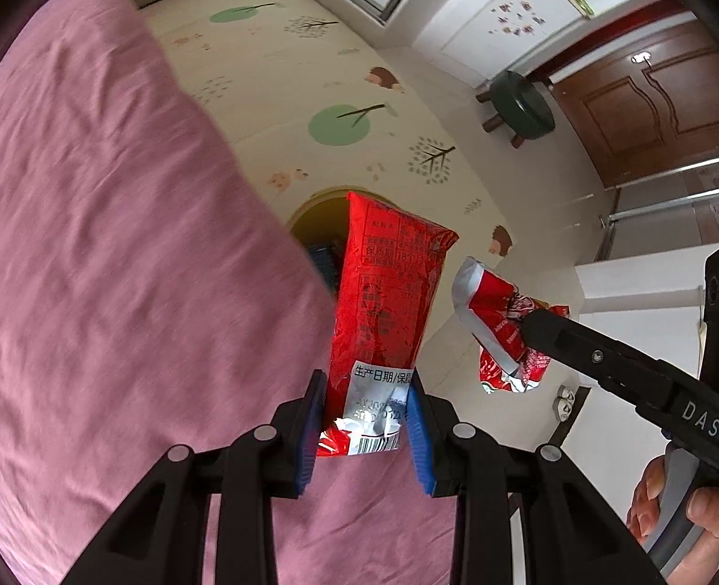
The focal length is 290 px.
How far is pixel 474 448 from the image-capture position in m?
0.067

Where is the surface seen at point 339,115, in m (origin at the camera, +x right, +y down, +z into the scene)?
(-0.064, -0.557, 0.803)

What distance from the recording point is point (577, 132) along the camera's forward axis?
4.998ft

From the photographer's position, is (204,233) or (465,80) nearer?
(204,233)

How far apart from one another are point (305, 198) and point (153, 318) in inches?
25.27

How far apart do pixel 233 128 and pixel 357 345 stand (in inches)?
32.58

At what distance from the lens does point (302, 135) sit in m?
0.753

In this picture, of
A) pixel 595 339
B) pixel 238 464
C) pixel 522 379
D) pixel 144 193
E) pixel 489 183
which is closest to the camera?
pixel 238 464

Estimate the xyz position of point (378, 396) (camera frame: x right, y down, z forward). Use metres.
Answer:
(0.007, 0.037, 0.101)

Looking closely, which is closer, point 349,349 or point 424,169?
point 349,349

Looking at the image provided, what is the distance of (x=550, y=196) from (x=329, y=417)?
158.3cm

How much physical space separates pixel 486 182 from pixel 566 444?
124.7 centimetres

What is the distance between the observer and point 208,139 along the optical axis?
19.7 cm

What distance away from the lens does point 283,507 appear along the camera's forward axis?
167mm

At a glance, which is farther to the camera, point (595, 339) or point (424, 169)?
point (424, 169)

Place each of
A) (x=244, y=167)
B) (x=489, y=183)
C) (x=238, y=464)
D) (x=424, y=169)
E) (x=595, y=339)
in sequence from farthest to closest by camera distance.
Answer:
(x=489, y=183) → (x=424, y=169) → (x=244, y=167) → (x=595, y=339) → (x=238, y=464)

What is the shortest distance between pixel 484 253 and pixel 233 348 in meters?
0.951

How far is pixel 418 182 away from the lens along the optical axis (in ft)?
2.894

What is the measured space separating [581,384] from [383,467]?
1609 mm

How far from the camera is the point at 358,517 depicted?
0.590ft

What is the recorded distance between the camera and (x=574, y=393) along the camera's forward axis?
1187mm

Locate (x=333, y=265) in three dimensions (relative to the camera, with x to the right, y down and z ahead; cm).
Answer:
(-6.0, -6.5, 69.0)

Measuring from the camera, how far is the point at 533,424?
1039 mm
